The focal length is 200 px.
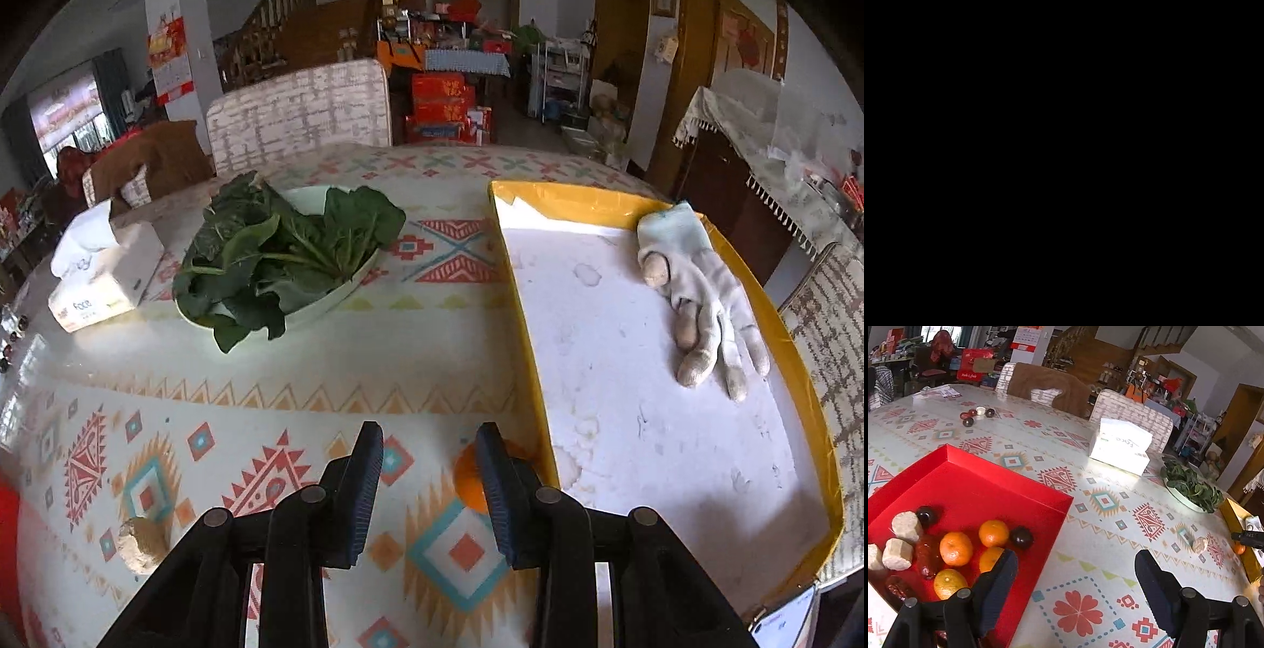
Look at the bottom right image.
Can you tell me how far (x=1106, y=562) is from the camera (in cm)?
24.1

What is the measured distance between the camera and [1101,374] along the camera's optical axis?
3072 mm

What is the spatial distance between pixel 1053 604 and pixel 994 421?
0.454m

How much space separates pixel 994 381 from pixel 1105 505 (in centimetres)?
261.1

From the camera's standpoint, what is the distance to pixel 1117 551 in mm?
260

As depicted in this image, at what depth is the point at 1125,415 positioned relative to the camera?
87.8cm

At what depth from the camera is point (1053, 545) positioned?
0.241 meters

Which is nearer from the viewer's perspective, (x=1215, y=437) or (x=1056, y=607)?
(x=1056, y=607)

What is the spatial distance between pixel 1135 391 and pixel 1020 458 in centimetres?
248.3

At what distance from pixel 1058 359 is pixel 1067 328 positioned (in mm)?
656

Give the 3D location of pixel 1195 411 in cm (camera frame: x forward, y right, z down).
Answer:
(341.6, 275.4, -169.2)

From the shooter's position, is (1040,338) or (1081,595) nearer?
(1081,595)

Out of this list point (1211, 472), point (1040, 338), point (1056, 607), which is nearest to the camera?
point (1056, 607)

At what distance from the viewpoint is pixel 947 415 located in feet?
1.467

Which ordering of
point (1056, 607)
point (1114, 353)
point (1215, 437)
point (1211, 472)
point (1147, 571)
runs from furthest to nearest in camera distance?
1. point (1114, 353)
2. point (1215, 437)
3. point (1211, 472)
4. point (1056, 607)
5. point (1147, 571)

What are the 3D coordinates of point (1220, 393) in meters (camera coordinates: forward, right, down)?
(3.141, 3.462, -2.225)

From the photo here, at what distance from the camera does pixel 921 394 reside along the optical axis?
547 millimetres

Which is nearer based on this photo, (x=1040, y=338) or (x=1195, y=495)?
(x=1195, y=495)

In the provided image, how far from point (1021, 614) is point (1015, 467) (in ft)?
0.821

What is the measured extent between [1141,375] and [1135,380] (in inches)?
8.15

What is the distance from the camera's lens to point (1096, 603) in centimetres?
19.1

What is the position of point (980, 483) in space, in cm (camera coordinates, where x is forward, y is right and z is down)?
(28.5, -13.1, -0.7)

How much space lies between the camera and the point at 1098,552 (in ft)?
0.824
